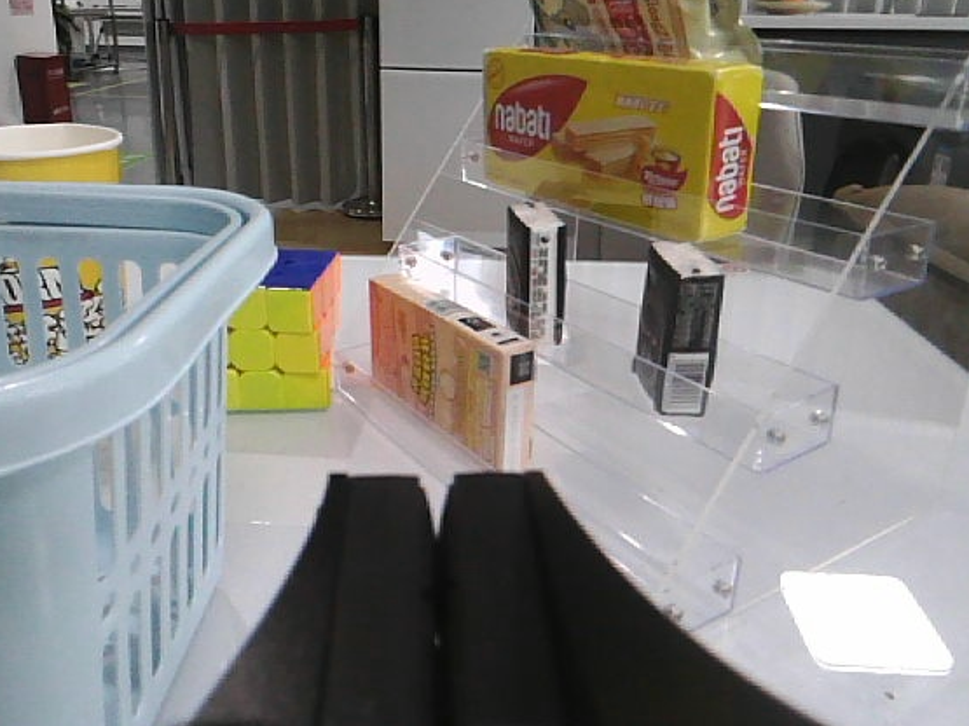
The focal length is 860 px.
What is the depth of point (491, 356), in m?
0.476
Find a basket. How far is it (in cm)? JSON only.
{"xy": [48, 482], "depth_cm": 22.0}
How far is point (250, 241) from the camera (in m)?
0.323
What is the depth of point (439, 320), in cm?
51.6
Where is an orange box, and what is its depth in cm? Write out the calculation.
Pixel: (641, 142)
Endpoints: (613, 217), (624, 58)
Span in pixels = √((624 − 613)² + (217 − 58)²) = 159 px
Actual span ≈ 8.8 cm
Distance from the camera = focal length × actual span ÷ span in pixels = 860 × 8.8 ÷ 159 = 47.6 cm
